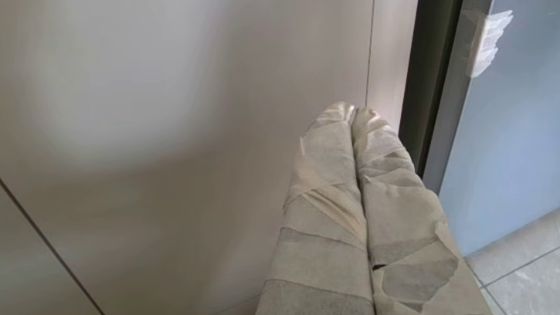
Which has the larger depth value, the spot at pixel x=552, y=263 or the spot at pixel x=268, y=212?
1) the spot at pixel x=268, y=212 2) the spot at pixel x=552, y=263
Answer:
2)
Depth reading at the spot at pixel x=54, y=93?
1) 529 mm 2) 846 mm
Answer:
1)
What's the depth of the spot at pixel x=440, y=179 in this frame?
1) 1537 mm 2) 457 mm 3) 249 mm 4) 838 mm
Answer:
4)
